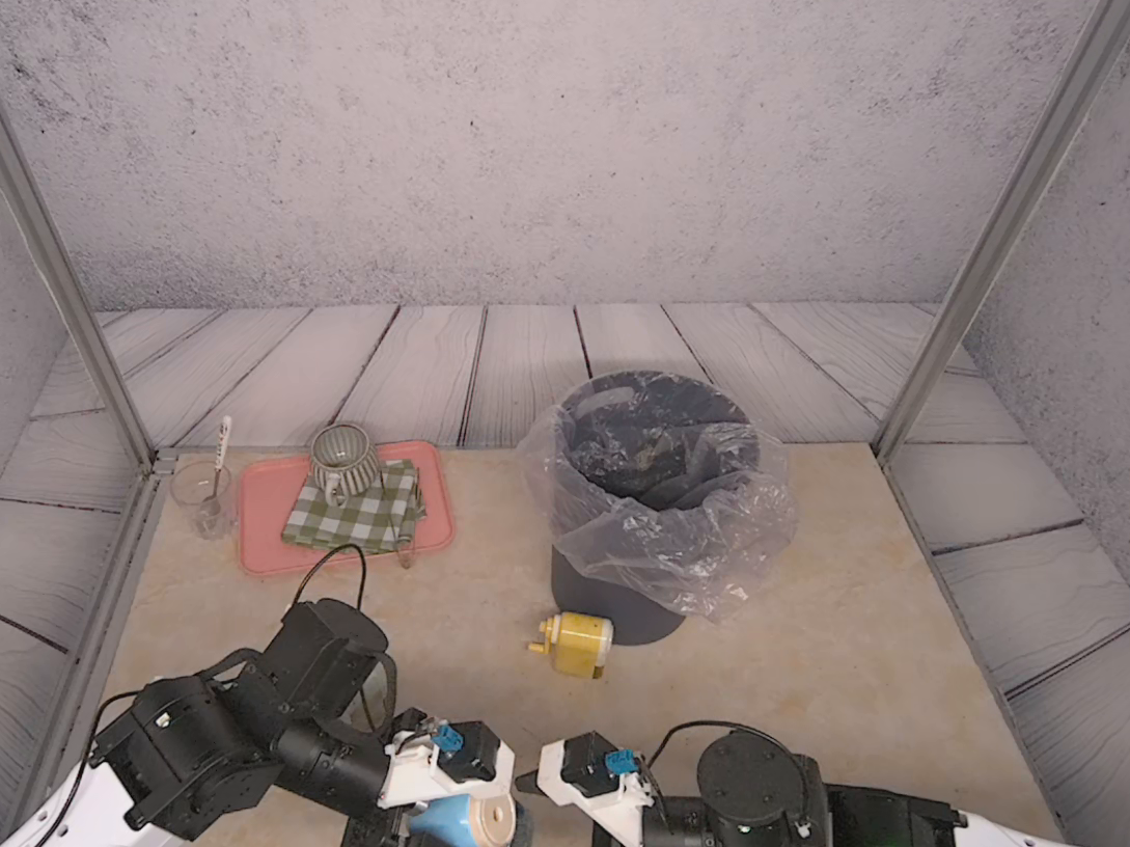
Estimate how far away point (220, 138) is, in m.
0.908
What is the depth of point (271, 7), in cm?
80.9
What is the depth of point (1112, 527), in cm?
83.8
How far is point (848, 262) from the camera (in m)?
1.026
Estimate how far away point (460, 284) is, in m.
1.061
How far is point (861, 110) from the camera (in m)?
0.888
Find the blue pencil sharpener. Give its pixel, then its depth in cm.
(484, 826), 55.6 cm
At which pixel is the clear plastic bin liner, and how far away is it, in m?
(658, 476), 0.991 m
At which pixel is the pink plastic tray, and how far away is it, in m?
(270, 486), 1.188 m
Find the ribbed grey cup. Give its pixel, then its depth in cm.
(346, 467), 111.2 cm
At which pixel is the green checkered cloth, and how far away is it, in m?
(387, 516), 1.132 m
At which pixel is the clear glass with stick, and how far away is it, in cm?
(205, 485), 112.6 cm
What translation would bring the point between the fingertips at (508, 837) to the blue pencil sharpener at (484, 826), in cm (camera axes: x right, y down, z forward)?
-2.0, -2.4, -3.9
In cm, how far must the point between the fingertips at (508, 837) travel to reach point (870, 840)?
24.8
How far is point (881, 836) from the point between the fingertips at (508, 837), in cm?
25.5
